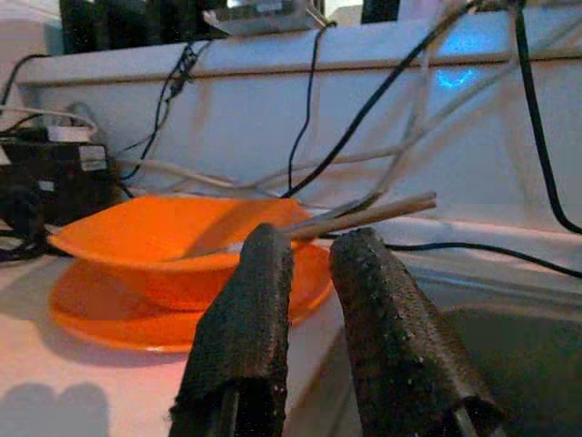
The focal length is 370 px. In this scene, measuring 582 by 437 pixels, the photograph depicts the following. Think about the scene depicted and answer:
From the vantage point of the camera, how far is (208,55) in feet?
1.417

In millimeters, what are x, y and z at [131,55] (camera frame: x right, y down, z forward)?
(-212, -212, 486)

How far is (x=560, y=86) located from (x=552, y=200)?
103mm

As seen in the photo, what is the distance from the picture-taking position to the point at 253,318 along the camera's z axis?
0.064 metres

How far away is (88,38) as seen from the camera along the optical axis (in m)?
0.587

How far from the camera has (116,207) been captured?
0.319 m

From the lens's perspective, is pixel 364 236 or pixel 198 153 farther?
pixel 198 153

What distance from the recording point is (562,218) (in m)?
0.278

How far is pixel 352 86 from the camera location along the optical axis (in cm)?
37.2

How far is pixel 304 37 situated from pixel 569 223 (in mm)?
296

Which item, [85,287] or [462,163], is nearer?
[85,287]

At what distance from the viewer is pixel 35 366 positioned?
20.5 centimetres

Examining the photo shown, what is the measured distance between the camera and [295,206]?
33.1 cm

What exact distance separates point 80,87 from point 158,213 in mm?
361

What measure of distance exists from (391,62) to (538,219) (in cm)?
20.2

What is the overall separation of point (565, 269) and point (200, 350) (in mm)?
374

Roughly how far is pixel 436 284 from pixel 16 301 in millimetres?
336

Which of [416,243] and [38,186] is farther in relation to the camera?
[38,186]

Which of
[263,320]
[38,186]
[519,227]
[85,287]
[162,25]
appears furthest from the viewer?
[162,25]

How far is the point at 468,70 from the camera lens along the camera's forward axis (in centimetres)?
32.5

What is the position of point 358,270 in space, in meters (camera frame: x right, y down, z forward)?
(0.015, 0.013, 0.082)

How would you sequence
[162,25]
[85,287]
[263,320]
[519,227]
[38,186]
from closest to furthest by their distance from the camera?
1. [263,320]
2. [85,287]
3. [519,227]
4. [38,186]
5. [162,25]

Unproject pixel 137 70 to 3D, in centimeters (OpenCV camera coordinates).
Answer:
(-20.4, -19.3, 48.8)
